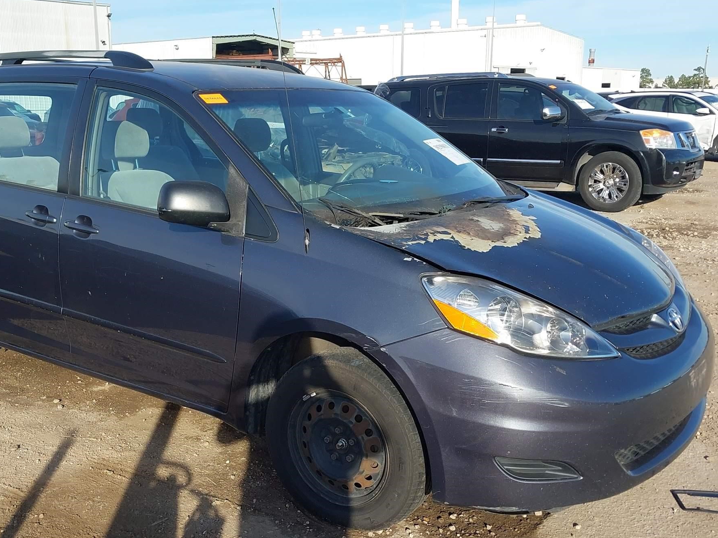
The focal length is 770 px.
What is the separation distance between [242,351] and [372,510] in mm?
827

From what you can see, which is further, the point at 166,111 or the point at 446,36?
the point at 446,36

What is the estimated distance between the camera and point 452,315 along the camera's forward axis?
9.22ft

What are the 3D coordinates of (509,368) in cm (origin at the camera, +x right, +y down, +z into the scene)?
(52, 35, 272)

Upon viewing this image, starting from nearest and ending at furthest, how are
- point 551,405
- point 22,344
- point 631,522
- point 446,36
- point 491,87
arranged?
point 551,405 < point 631,522 < point 22,344 < point 491,87 < point 446,36

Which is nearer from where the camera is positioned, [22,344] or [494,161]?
[22,344]

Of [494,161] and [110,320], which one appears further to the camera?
[494,161]

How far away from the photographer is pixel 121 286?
11.4ft

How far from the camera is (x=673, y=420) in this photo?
3025 mm

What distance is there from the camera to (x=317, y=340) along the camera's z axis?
3175 mm

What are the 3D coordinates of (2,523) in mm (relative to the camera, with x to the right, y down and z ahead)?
(-1485, 1061, 3093)

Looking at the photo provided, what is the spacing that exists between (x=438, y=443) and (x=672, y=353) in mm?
1004

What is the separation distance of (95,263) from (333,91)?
1611 millimetres

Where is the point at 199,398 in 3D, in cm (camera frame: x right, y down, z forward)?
(-72, 58, 343)

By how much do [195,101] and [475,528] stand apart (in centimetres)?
222

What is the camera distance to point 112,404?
14.1 feet

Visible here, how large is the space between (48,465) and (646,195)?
32.9 feet

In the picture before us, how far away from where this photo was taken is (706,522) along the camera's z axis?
3309 millimetres

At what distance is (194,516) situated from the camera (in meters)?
3.19

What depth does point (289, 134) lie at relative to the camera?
12.0 feet

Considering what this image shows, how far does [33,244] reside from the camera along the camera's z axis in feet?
12.4

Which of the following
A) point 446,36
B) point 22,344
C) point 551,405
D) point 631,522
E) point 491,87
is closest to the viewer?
point 551,405

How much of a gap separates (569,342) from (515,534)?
91cm
